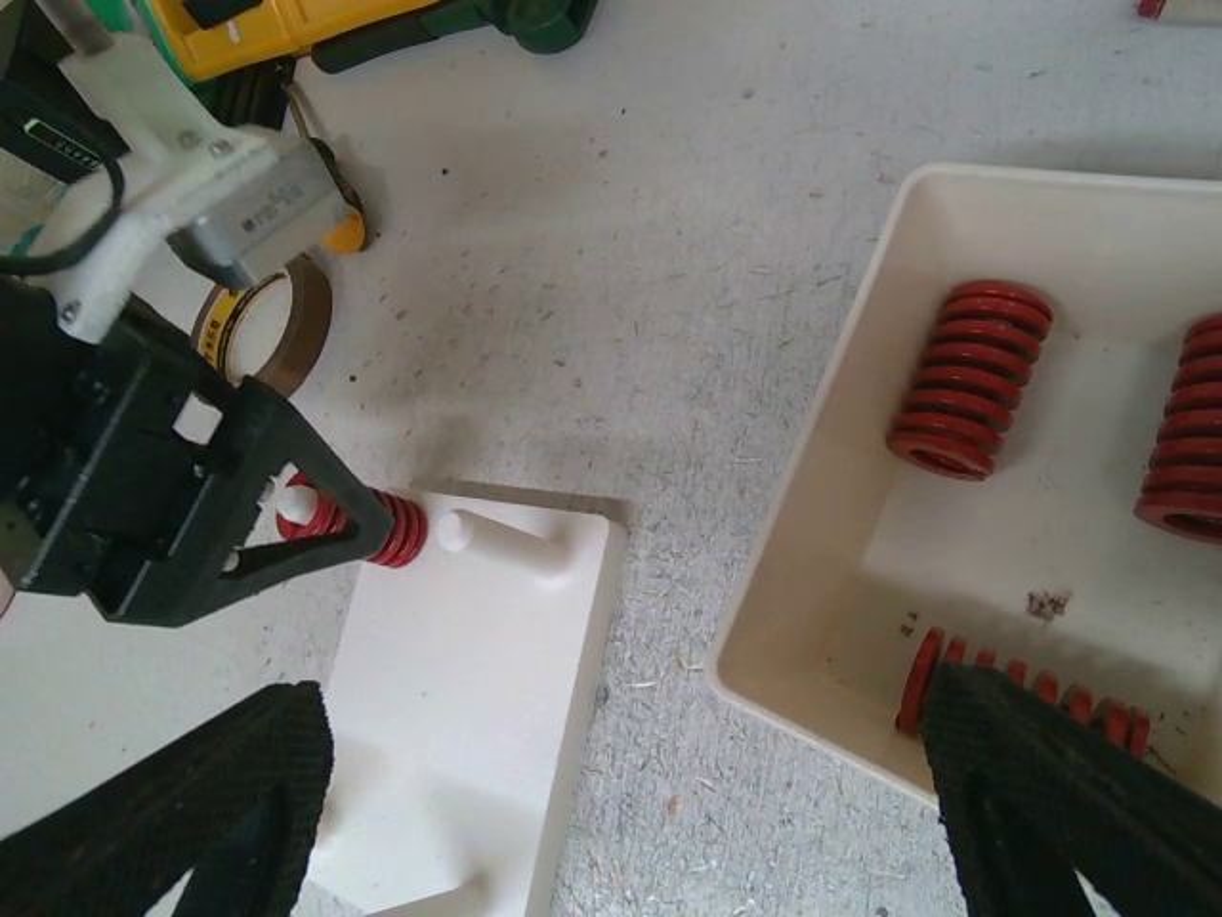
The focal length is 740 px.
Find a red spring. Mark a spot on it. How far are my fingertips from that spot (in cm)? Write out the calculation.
Where the fingertips would meet: pixel (612, 711), depth ≈ 9.6 cm
Red spring: pixel (995, 323), depth ≈ 20.7 cm
Forward = object depth - fingertip depth = 20.7 - 9.6 = 11.1 cm
Right of the fingertips ≈ 10.9 cm
Down from the fingertips ≈ -7.0 cm
Straight-line distance = √(forward² + right² + down²) = √(11.1² + 10.9² + (-7.0)²) = 17.1 cm
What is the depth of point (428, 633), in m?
0.29
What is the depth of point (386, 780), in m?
0.28
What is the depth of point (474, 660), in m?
0.28
